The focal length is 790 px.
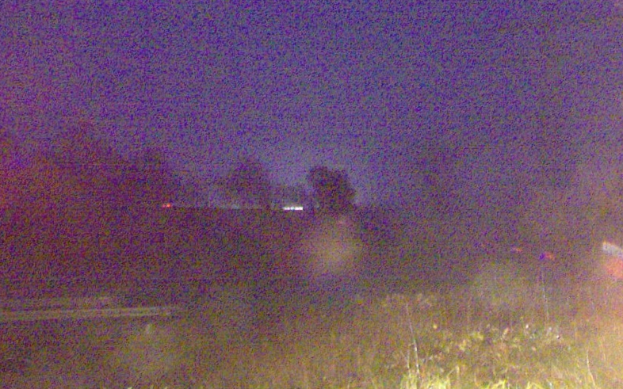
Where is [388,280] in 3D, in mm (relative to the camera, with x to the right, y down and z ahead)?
(5385, 5675, 53516)

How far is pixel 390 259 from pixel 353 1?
243 ft

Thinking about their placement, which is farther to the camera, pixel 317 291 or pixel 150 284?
pixel 150 284

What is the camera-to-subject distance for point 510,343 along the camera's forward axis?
741 cm

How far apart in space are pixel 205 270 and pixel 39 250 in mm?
27516

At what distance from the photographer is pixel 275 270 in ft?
208

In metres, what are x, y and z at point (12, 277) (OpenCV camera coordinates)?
(-22.19, 6.11, 61.92)

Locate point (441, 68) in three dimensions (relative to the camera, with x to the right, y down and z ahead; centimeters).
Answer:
(37, -34, 218)

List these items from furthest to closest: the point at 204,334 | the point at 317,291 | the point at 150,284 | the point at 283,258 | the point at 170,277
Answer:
1. the point at 283,258
2. the point at 170,277
3. the point at 150,284
4. the point at 317,291
5. the point at 204,334

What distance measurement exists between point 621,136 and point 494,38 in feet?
1.73

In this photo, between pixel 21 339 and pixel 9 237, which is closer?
pixel 21 339

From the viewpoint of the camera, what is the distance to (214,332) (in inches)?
882

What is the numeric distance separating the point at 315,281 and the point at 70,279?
2076cm

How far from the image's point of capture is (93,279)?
2586 inches

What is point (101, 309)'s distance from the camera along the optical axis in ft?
95.1

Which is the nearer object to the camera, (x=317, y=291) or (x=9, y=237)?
(x=317, y=291)

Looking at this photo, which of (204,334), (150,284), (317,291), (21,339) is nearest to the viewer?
(204,334)

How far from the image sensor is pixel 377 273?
195 feet

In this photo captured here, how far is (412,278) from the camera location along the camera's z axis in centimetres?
5531

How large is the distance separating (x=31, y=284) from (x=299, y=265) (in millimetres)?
21868

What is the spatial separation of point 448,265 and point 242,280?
840 inches

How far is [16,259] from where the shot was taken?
7901 centimetres

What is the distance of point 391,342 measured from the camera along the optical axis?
1130cm
